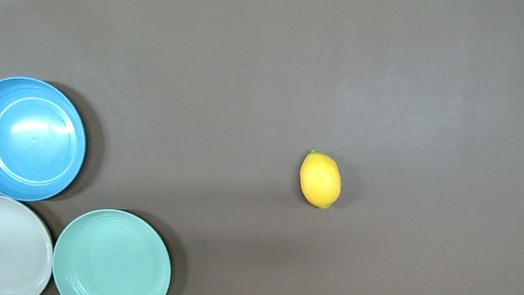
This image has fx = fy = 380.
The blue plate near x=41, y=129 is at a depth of 61.0 cm.
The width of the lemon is 6.1 cm.
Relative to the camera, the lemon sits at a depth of 56.0 cm.
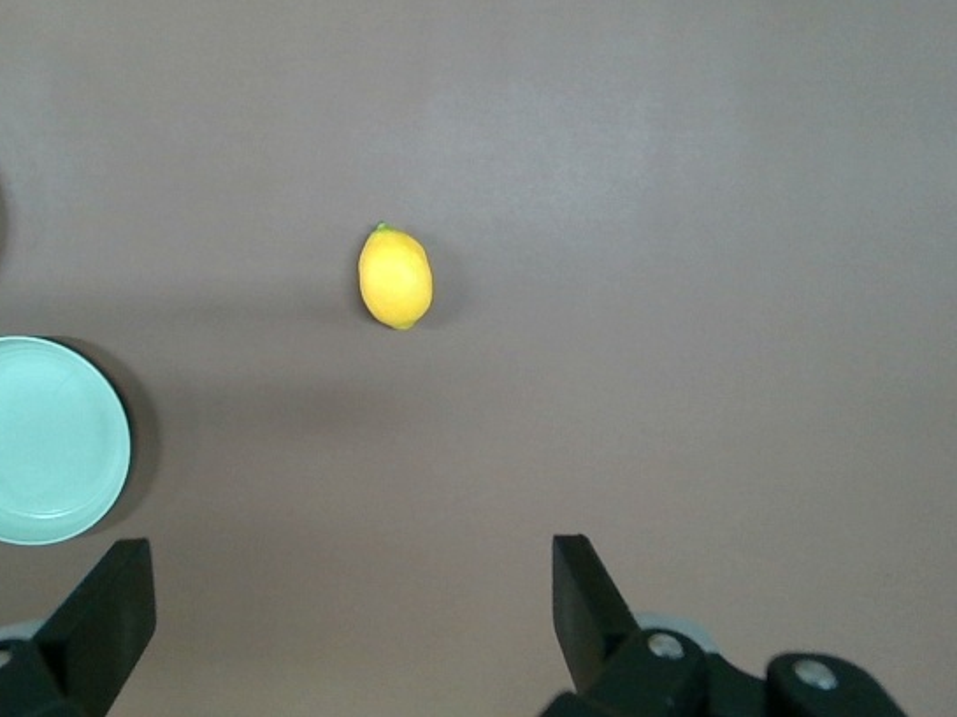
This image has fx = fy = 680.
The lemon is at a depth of 55.5 cm.
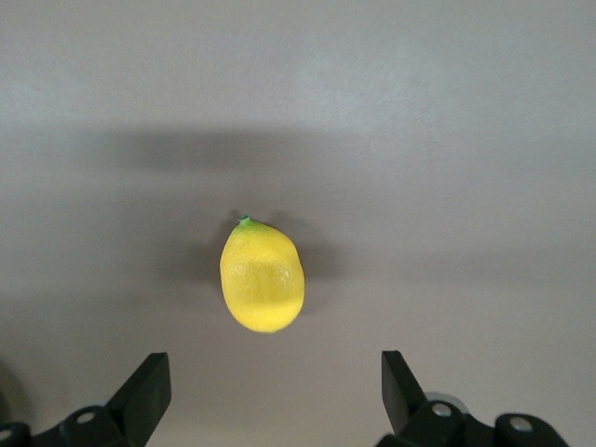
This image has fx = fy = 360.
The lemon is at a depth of 23.7 cm.
